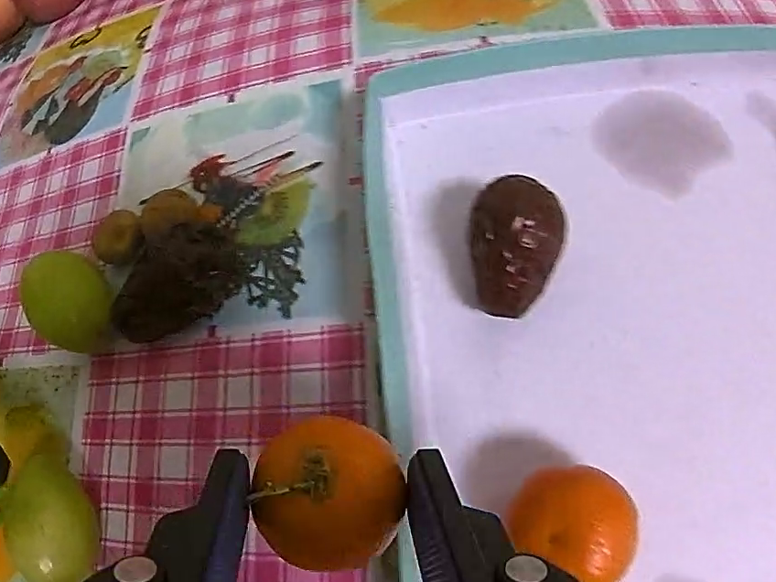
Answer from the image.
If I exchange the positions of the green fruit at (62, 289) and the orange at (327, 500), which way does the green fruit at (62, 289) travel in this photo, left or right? Right
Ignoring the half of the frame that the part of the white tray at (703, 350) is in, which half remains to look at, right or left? Left
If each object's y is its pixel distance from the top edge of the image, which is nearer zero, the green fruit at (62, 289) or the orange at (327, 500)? The green fruit
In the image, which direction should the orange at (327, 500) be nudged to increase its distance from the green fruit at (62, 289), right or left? Right
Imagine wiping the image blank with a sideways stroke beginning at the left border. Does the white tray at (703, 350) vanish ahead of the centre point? No
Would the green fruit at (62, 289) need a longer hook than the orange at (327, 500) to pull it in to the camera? Yes
